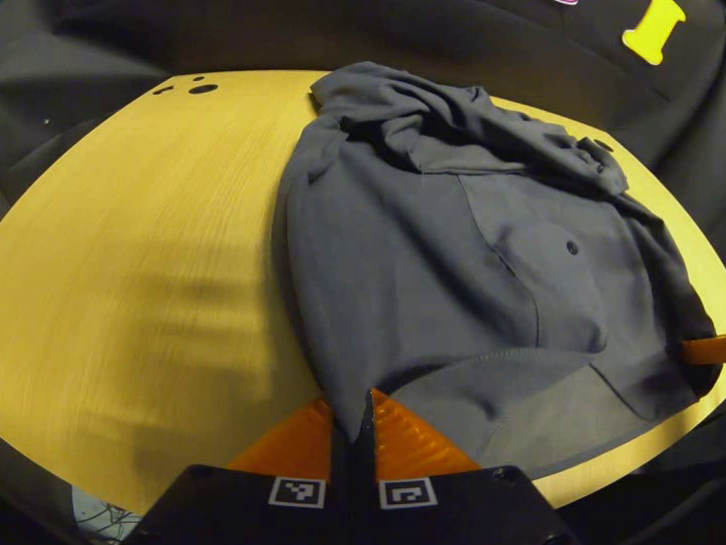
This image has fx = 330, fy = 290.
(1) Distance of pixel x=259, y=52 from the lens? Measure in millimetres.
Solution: Pixel x=259, y=52 sits about 457 millimetres away.
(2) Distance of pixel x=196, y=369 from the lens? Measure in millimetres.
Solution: Pixel x=196, y=369 sits about 156 millimetres away.
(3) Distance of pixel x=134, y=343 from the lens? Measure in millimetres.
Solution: Pixel x=134, y=343 sits about 158 millimetres away.
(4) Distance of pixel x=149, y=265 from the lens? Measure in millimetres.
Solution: Pixel x=149, y=265 sits about 197 millimetres away.
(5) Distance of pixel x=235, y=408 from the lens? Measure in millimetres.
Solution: Pixel x=235, y=408 sits about 146 millimetres away.
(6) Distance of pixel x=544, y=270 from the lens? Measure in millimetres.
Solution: Pixel x=544, y=270 sits about 220 millimetres away.
